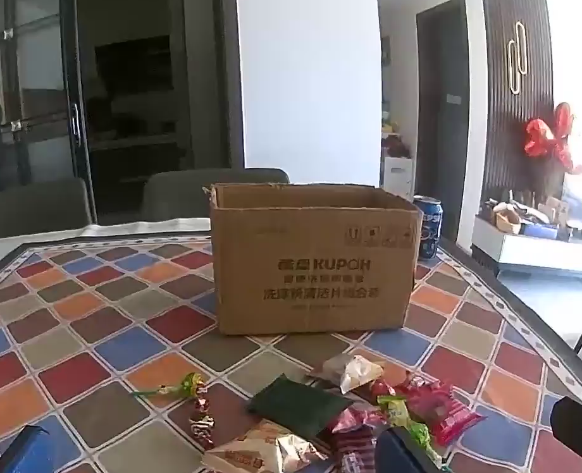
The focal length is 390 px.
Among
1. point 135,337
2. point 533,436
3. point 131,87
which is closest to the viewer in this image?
point 533,436

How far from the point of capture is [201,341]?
42.4cm

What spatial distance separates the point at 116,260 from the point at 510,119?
279.6cm

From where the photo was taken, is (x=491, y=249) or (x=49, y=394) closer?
(x=49, y=394)

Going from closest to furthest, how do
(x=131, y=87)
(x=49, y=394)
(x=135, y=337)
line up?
(x=49, y=394) < (x=135, y=337) < (x=131, y=87)

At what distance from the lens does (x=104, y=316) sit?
0.466m

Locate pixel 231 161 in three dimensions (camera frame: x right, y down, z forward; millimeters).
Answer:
(-242, -322, 1625)

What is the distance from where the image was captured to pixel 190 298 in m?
0.525

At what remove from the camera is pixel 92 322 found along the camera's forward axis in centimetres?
45.2

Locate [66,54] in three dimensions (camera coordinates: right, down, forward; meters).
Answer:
(-0.960, -0.909, 1.453)

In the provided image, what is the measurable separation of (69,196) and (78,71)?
91.6cm

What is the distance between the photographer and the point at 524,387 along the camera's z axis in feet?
1.199

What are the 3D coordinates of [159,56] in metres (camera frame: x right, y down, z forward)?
(-0.929, -1.456, 2.706)

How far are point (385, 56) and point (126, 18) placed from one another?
2.864 meters

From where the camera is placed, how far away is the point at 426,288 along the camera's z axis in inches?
23.42

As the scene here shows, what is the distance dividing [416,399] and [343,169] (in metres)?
1.451

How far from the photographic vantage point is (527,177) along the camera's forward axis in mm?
2572

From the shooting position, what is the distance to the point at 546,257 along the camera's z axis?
2.356m

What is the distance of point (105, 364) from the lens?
36.8 cm

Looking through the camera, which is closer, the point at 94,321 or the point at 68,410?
the point at 68,410

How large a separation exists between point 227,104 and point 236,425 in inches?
57.82

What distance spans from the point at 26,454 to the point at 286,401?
266 millimetres

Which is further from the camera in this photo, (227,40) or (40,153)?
(40,153)
